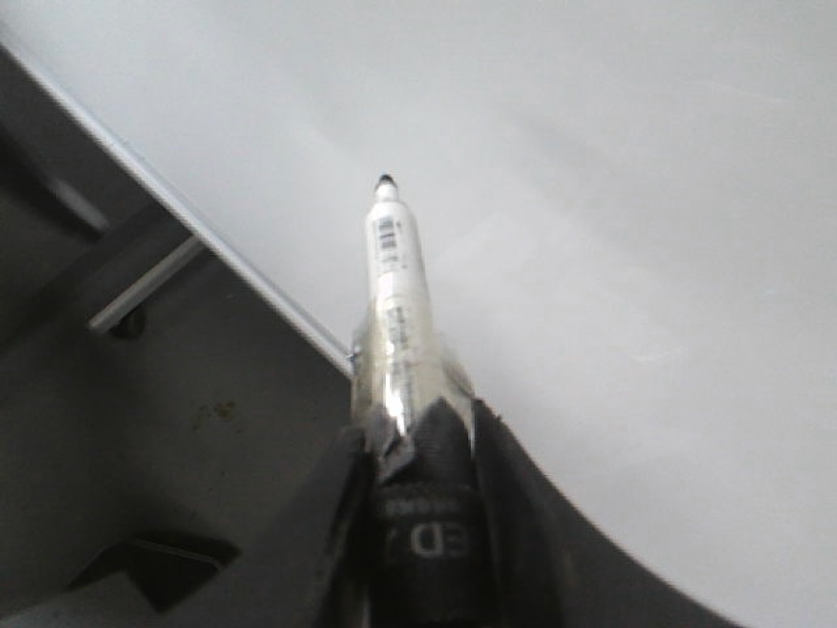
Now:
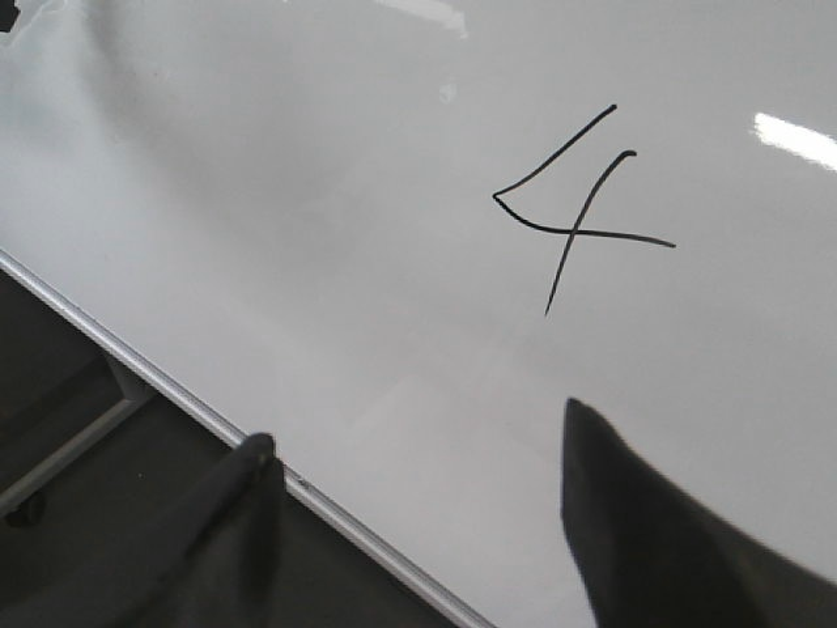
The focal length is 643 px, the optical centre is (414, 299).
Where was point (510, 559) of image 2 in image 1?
[576, 471]
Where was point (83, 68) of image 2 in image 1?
out of view
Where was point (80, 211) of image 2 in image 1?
[115, 30]
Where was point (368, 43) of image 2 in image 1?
out of view
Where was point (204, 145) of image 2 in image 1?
out of view
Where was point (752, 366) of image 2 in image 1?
out of view
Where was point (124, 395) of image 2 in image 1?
hidden
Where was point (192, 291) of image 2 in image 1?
[236, 134]
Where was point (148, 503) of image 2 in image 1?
[238, 324]
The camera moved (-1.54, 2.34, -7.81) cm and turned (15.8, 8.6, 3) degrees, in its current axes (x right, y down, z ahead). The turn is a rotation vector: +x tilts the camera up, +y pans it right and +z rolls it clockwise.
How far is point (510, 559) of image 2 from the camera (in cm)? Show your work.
In image 1: (576, 471)
Lens distortion: small
Without the rotation = (576, 471) rotated by (-15.8, -8.6, -3) degrees = (503, 666)
Shift in y = 666 - 559 = 107 px
Pixels from centre = 666 - 299 = 367 px
Depth = (focal length * move down - pixels from centre * move ahead) / shift = (643 * 2.34 - 367 * (-7.81)) / 107 = (1504.62 - (-2866.27)) / 107 = 4370.89 / 107 = 40.8 cm
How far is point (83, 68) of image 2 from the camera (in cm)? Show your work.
In image 1: out of view, so can't triangulate
Depth by eye ≈ 52.9 cm
